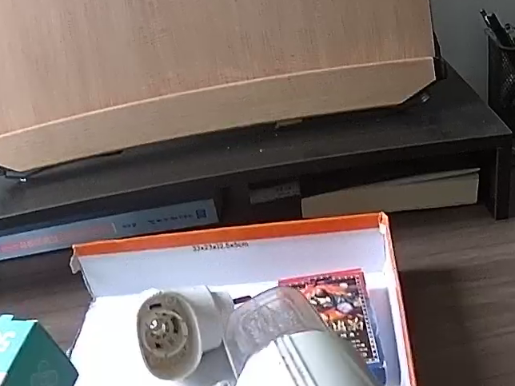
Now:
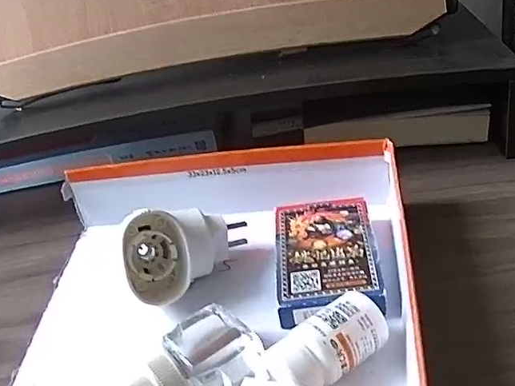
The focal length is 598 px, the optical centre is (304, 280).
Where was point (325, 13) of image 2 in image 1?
[319, 85]
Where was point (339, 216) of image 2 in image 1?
[339, 288]
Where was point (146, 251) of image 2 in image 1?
[157, 326]
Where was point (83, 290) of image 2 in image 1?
[96, 361]
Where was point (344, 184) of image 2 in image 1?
[342, 256]
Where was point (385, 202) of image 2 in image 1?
[381, 271]
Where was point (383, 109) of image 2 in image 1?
[377, 177]
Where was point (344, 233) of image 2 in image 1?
[344, 306]
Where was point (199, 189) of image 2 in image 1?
[204, 262]
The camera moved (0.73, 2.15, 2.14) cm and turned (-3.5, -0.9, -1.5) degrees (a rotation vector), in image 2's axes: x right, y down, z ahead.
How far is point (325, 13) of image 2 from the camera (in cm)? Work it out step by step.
Match in image 1: (319, 85)
Lens distortion: too large to triangulate
Depth ≈ 41.1 cm
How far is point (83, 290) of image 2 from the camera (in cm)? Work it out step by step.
Match in image 1: (96, 361)
Lens distortion: too large to triangulate
Depth ≈ 36.9 cm
